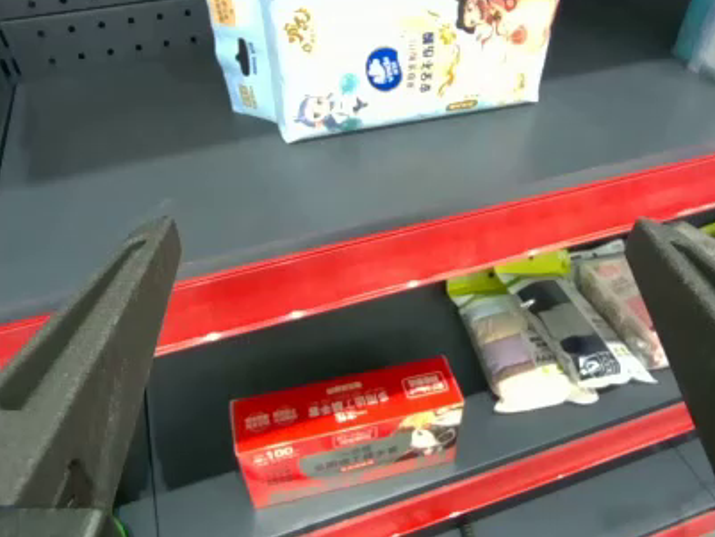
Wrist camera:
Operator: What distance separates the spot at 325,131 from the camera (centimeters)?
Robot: 42.0 centimeters
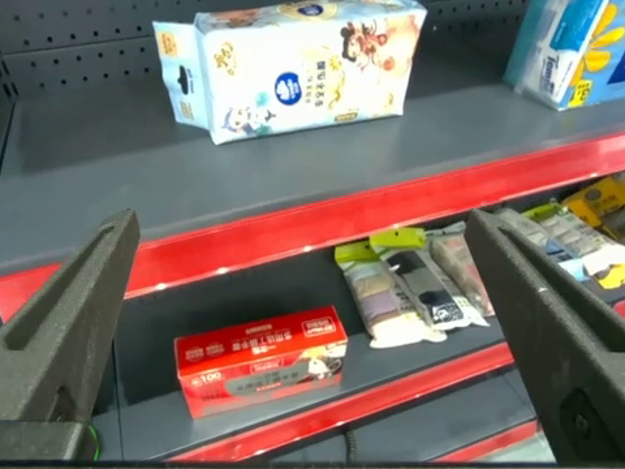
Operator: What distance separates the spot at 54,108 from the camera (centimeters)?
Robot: 45.7 centimeters
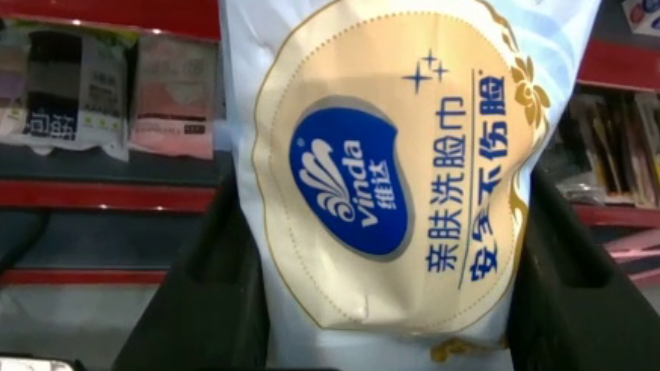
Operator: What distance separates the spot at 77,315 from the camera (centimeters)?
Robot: 103.9 centimeters
